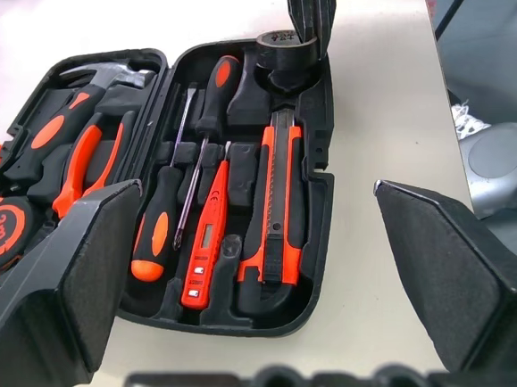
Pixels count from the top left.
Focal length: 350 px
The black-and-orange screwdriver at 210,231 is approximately 1.8 centimetres in width.
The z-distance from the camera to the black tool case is 22.1 centimetres.
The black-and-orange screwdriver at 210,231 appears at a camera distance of 23.4 centimetres.
